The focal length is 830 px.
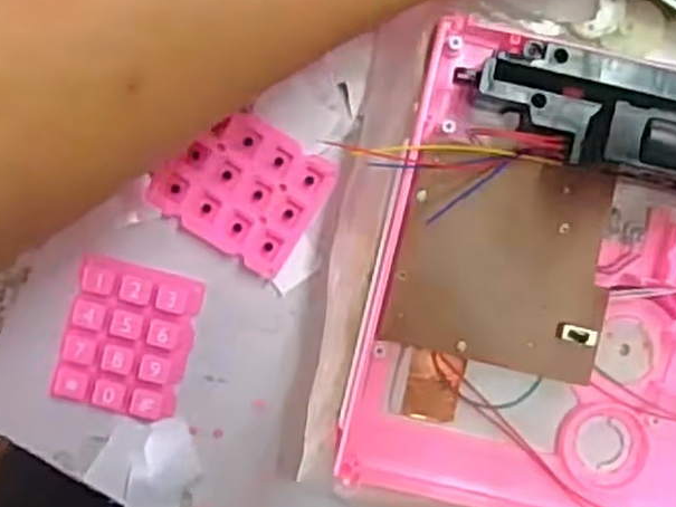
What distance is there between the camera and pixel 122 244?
0.327 metres

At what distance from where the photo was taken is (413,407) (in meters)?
0.298

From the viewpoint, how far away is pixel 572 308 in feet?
0.941

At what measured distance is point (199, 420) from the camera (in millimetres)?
333

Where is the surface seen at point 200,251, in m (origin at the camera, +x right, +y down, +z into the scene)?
(-0.054, -0.001, 0.327)

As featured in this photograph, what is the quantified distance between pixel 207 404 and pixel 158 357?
0.091ft

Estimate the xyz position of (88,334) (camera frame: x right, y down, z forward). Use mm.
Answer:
(-97, 32, 326)

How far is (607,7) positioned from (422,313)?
0.137m

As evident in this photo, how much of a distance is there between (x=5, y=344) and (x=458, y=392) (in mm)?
181

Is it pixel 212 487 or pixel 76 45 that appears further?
pixel 212 487

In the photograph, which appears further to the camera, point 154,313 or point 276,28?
point 154,313

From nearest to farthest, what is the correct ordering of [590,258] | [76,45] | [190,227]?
[76,45] < [590,258] < [190,227]

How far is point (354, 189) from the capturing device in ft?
0.961

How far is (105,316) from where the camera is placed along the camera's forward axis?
32.5cm

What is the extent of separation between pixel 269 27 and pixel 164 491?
201 mm

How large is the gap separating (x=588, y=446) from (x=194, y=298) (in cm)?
15.8

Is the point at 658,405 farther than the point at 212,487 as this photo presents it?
No

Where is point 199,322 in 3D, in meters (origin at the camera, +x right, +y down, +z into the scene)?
(-0.055, 0.027, 0.332)

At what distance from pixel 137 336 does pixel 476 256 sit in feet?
0.444

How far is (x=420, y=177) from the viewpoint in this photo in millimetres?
286

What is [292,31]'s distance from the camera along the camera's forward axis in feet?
0.709

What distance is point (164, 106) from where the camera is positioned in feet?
0.683

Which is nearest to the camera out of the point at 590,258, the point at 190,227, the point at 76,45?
the point at 76,45
